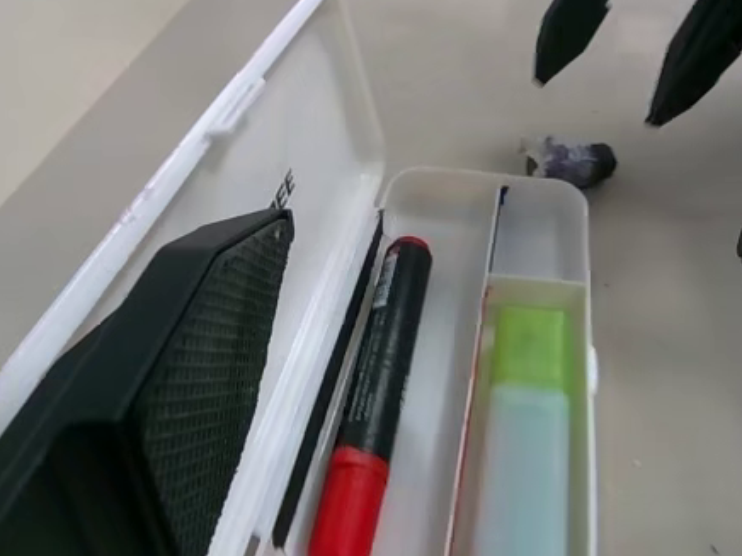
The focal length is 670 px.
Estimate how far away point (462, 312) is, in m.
0.248
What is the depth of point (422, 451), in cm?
20.5
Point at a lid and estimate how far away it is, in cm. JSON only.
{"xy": [290, 136], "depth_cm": 20.9}
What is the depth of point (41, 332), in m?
0.110
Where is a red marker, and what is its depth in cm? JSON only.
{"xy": [346, 521], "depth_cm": 18.0}
